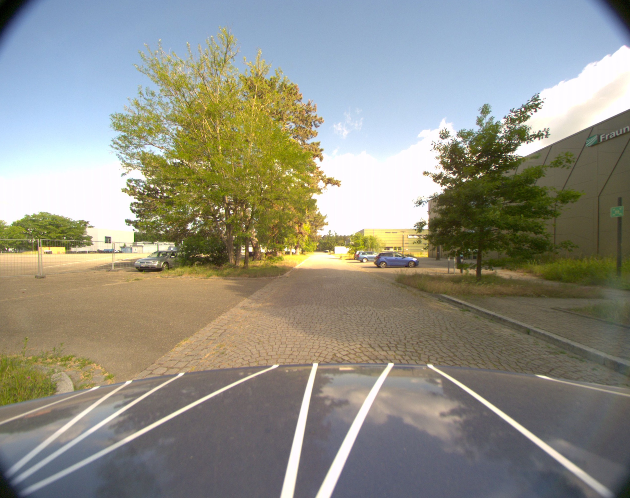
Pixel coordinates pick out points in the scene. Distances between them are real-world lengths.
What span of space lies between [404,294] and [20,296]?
1389 centimetres

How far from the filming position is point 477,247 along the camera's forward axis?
8.91 m

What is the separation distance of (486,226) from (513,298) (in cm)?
245

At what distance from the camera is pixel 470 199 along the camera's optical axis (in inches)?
315

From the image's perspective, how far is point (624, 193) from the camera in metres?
13.8

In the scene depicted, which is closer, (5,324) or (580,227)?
(5,324)

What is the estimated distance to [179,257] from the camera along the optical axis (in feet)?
49.8

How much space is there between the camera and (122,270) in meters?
16.9

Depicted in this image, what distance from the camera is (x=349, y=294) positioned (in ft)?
27.3

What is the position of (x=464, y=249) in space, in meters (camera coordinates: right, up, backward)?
(6.07, -0.04, -9.02)

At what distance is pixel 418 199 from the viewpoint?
9.44m

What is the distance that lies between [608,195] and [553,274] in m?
8.96

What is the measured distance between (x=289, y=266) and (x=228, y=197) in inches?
377

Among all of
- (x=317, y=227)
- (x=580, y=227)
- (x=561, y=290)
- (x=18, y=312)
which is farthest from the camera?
(x=317, y=227)

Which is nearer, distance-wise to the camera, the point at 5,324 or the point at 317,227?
the point at 5,324

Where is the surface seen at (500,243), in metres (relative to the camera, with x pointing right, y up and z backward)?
(7.55, 0.21, -9.06)

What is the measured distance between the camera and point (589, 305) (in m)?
6.43

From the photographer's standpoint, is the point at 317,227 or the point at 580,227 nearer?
the point at 580,227

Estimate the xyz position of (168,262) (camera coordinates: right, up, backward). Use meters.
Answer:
(-10.18, -0.96, -15.52)

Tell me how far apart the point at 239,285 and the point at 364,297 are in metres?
5.98

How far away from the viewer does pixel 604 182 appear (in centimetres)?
1472

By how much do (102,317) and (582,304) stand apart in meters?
13.2

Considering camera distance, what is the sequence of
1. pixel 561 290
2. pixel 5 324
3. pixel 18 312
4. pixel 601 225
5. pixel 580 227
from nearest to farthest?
pixel 5 324 < pixel 18 312 < pixel 561 290 < pixel 601 225 < pixel 580 227
